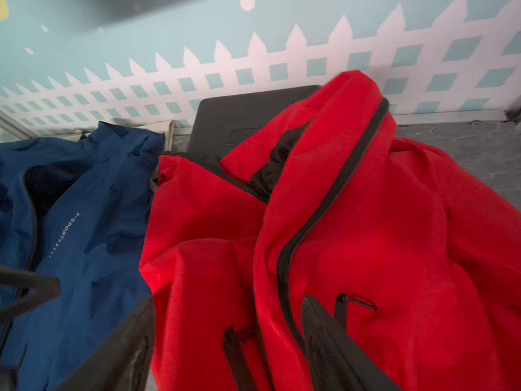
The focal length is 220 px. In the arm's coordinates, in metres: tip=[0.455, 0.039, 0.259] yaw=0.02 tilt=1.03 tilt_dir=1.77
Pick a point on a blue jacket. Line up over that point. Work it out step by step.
Blue jacket: pixel (74, 220)
Where the gripper would land: (265, 322)
Error right in the picture ≈ -0.359 m
Error up in the picture ≈ 0.157 m
Picture right, in the arm's axes = (cos(yaw), sin(yaw)) = (cos(0.02), sin(0.02)) = (1.000, 0.020)
Picture up, in the arm's axes = (-sin(yaw), cos(yaw)) = (-0.020, 1.000)
Move = error right · picture right + error up · picture up = -0.359 · (1.000, 0.020) + 0.157 · (-0.020, 1.000) = (-0.362, 0.150) m
Goal = tip + move = (0.455, 0.039) + (-0.362, 0.150) = (0.093, 0.189) m
Length of the move = √((-0.362)² + 0.150²) = 0.392 m
Lined up before moving (within 0.02 m)? 0.392 ≥ 0.02, so no
